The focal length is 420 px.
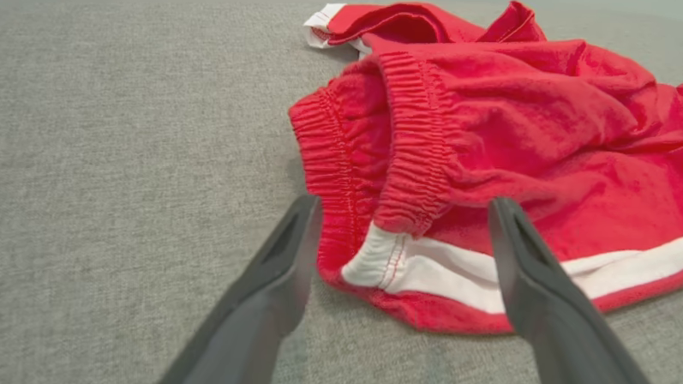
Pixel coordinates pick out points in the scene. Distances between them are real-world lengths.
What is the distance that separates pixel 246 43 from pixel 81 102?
3.81 inches

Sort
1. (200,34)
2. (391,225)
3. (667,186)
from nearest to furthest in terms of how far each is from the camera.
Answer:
(391,225), (667,186), (200,34)

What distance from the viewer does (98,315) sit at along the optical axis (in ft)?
0.44

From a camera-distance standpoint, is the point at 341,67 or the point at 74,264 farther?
the point at 341,67

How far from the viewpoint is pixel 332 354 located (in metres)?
0.13

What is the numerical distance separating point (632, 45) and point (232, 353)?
443 mm

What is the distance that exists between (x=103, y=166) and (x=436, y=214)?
0.13 m

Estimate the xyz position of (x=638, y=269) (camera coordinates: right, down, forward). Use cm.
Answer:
(11.6, 3.0, 15.0)

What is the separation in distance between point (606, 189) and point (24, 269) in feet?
0.79

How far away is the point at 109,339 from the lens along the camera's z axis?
0.13 meters

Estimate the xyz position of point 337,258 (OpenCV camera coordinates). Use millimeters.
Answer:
(-1, 23, 144)

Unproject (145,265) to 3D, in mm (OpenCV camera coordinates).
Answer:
(-65, 24, 146)

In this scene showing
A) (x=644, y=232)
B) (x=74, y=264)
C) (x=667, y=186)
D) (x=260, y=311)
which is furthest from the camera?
(x=667, y=186)

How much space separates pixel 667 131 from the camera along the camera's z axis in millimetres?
223

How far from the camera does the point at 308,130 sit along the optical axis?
15.6 cm

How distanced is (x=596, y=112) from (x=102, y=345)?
19.9 centimetres

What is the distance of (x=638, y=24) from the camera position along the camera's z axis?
426mm

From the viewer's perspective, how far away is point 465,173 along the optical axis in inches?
4.80

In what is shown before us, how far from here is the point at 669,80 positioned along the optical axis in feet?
1.02

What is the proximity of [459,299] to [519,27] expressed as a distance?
15.4 centimetres

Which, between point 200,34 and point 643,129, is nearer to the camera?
point 643,129

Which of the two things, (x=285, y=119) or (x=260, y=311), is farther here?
(x=285, y=119)

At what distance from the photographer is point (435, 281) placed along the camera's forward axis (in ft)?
0.46
